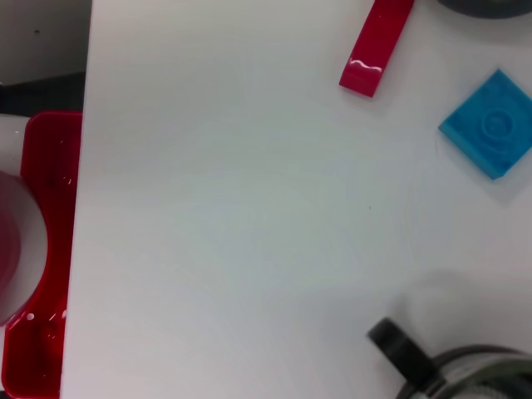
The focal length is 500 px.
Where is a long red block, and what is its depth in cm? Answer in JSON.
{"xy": [376, 49], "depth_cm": 21.1}
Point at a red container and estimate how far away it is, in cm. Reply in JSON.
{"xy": [62, 241], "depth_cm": 68.5}
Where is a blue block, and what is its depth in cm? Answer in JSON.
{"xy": [492, 124], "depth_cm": 20.7}
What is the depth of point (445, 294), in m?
0.21
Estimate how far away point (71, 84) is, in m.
0.98
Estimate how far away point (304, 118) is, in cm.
22.0
